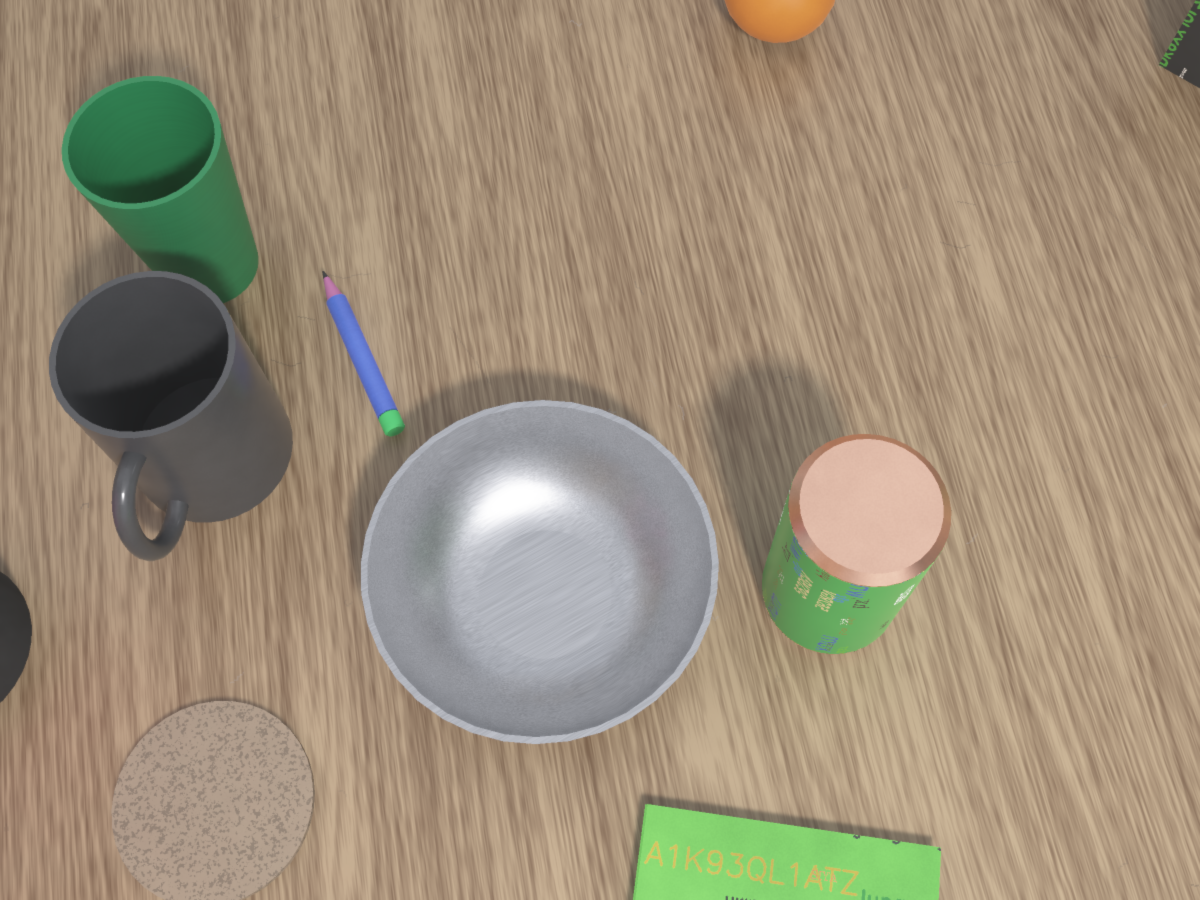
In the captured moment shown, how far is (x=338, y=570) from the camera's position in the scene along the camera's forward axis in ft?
2.170

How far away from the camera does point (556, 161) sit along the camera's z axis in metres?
0.750

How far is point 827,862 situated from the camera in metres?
0.596

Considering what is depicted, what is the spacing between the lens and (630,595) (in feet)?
2.128

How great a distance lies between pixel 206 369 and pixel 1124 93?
53.2 cm

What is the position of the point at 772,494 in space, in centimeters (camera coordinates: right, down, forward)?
(8.7, 2.2, 67.3)

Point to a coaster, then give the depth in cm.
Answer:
[213,803], 61.6 cm

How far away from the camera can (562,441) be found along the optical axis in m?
0.654

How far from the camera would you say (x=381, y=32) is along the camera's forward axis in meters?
0.786

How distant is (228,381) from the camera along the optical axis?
0.583 m

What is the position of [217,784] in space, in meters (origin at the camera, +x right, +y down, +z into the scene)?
(-0.177, 0.155, 0.619)

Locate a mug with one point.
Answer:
(153,380)

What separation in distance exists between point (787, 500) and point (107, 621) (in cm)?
34.0

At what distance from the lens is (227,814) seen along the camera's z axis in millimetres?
614

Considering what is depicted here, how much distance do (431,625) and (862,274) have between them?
0.296 meters

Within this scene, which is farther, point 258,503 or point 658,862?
point 258,503

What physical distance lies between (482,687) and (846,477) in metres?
0.201

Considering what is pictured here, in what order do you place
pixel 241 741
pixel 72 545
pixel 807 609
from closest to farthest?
pixel 807 609, pixel 241 741, pixel 72 545

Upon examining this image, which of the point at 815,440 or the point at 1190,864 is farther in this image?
the point at 815,440
